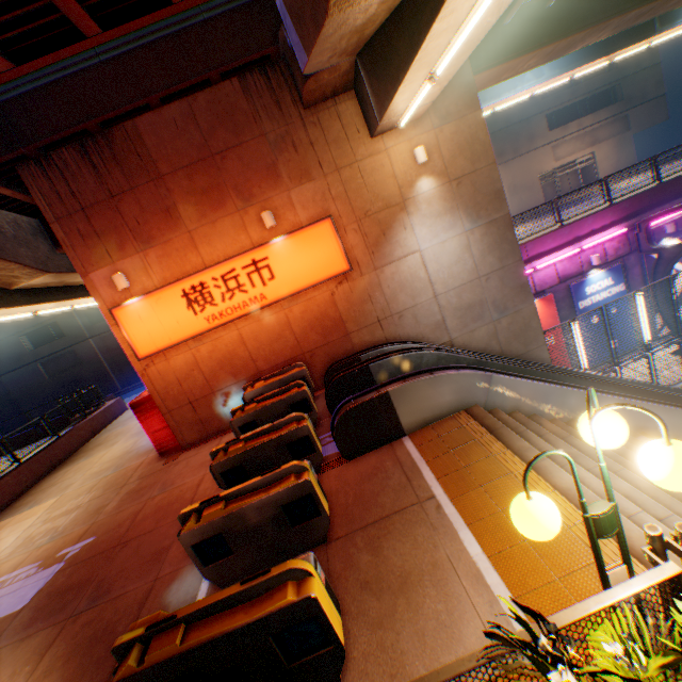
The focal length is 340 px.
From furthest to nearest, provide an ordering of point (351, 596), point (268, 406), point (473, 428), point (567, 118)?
1. point (567, 118)
2. point (268, 406)
3. point (473, 428)
4. point (351, 596)

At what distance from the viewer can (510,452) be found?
16.8 feet

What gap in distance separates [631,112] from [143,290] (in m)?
48.7

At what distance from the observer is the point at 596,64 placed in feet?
62.4

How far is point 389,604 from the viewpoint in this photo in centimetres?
375

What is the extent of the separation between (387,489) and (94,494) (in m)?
9.68

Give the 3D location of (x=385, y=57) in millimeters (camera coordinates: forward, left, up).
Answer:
(6855, -889, 5709)

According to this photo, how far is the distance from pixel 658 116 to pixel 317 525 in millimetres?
51922

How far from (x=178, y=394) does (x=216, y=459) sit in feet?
16.0

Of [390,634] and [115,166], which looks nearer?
[390,634]

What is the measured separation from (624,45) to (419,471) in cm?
2617

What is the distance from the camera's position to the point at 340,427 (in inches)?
255

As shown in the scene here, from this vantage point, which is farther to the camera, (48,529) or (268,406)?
(48,529)

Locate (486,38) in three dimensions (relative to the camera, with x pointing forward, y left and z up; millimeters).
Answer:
(12594, -5372, 11157)

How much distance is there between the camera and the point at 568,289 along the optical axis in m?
15.7

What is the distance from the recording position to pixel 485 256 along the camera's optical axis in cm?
1063

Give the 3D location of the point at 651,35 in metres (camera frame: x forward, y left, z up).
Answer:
(18.39, -16.75, 16.47)

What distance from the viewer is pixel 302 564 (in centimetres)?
322

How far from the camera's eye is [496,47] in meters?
12.7

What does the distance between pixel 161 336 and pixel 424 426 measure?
772 centimetres

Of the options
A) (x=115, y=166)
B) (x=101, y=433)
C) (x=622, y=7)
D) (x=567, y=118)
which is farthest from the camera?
(x=567, y=118)

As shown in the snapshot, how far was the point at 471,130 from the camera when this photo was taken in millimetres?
9844
